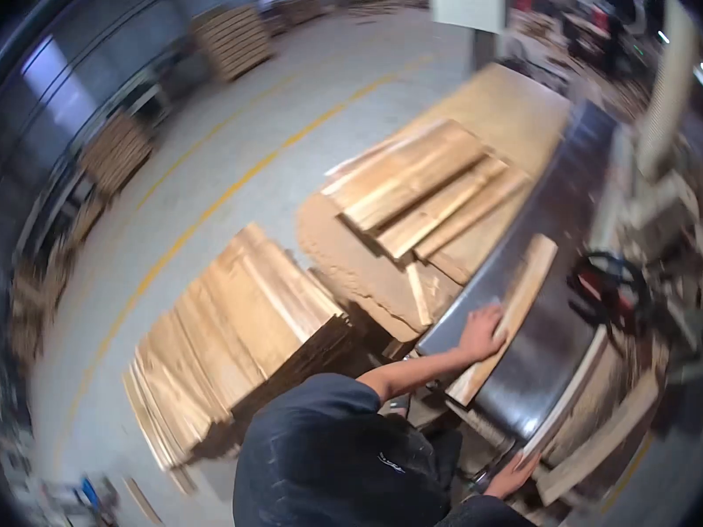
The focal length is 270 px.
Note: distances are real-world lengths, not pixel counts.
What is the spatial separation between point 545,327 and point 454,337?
26.5 centimetres

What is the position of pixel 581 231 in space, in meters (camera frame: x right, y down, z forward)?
(0.736, -0.106, 0.627)

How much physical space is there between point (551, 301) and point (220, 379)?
1054 mm

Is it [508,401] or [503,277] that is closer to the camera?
[508,401]

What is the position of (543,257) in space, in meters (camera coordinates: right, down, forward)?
(0.555, -0.017, 0.637)

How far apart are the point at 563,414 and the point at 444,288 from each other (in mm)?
504

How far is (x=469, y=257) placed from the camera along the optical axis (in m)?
0.727

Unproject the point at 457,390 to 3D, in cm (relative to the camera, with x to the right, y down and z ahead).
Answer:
(25.3, 30.5, 55.9)

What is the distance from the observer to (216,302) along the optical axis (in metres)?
0.924

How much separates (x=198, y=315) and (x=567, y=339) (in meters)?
1.249

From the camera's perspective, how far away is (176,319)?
92.2cm

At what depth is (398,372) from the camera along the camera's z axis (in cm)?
45.7

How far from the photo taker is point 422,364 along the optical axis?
49.1 cm

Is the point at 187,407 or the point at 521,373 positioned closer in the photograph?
the point at 521,373

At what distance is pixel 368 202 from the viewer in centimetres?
72.9

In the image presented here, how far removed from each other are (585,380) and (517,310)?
0.306 metres

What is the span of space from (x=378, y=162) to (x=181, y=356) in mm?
981

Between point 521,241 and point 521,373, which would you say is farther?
point 521,241

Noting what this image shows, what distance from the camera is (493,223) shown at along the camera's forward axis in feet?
2.452

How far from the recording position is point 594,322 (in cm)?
53.2

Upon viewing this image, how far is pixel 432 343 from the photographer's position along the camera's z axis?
637 millimetres
